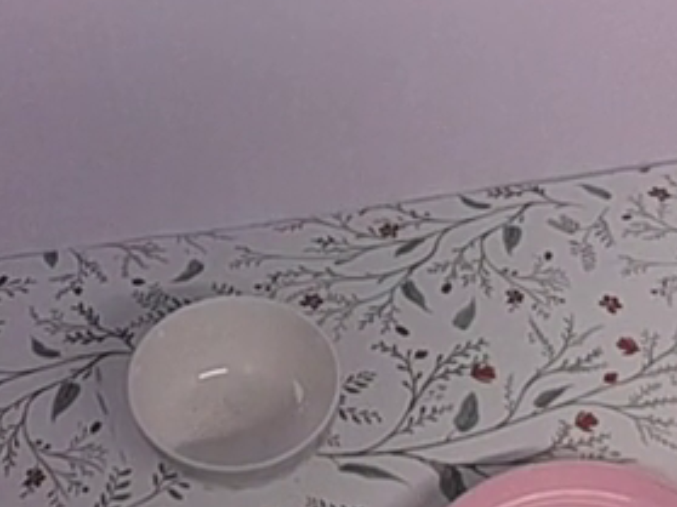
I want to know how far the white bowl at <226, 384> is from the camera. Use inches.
Its depth is about 19.0 in.
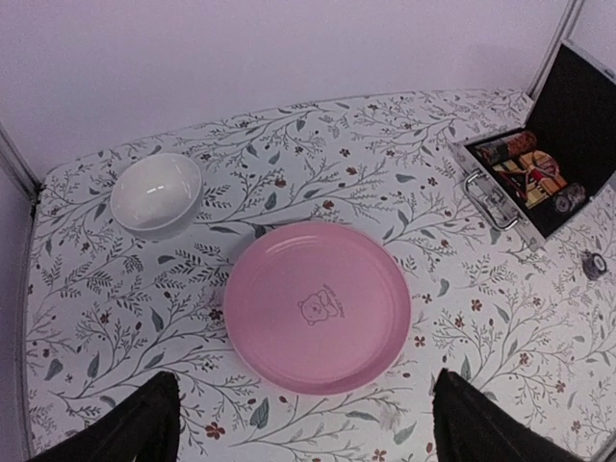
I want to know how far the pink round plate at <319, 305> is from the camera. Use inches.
Its depth is about 13.8 in.
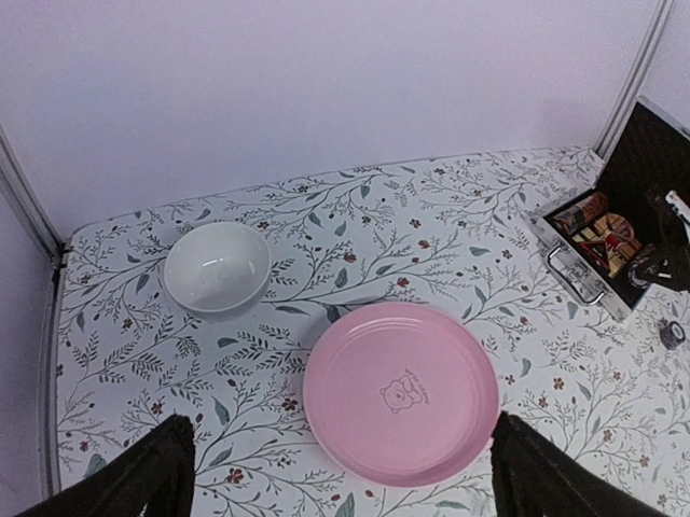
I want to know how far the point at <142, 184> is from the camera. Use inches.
Its depth is about 18.3 in.
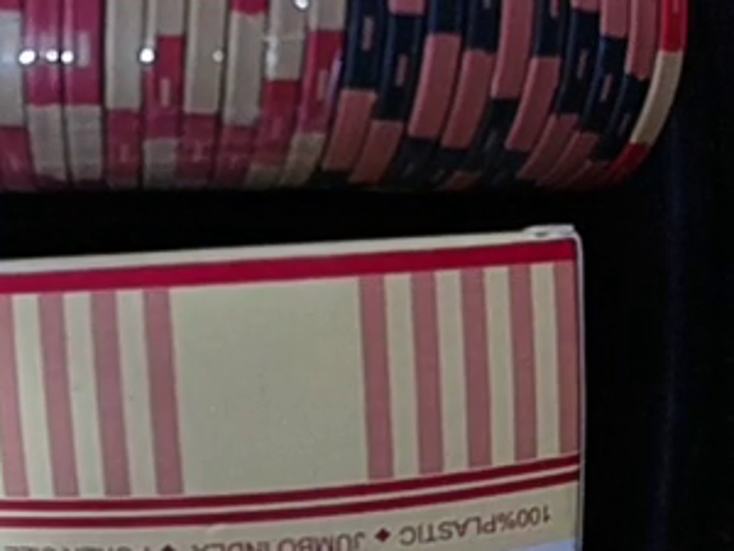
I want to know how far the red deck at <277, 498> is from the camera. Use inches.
Its depth is about 3.1 in.
